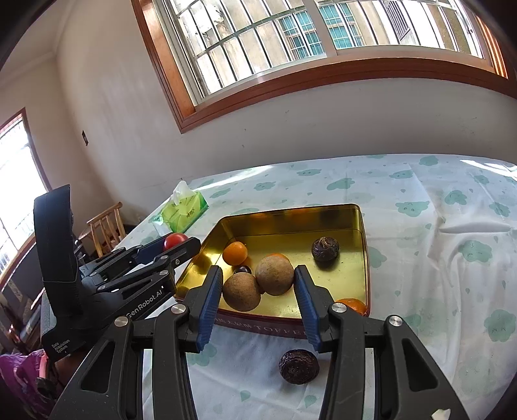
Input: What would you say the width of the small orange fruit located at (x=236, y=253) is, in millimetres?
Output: Approximately 35 mm.
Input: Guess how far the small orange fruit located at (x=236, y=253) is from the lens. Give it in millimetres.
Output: Roughly 297 mm.
